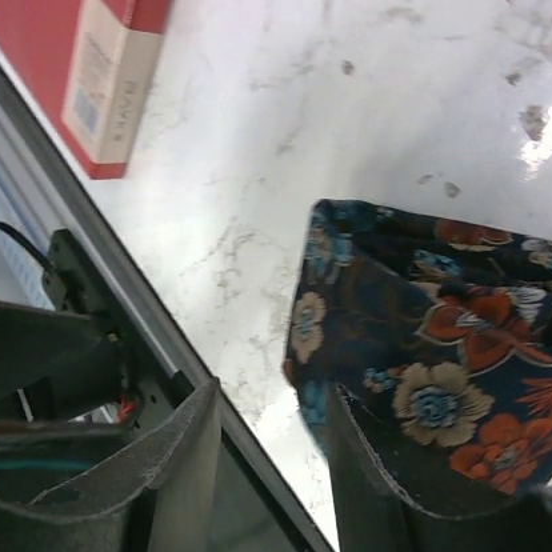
(1) distance gripper fingertips→the red booklet? Reply in plain English.
Solution: Looks like 9.3 inches.
(2) Is the long black floral-print fabric necktie found on the right side of the jaws from the camera's view?
Solution: Yes
(3) Report the depth value at the long black floral-print fabric necktie. Reply in plain English.
Solution: Close to 4.9 inches.
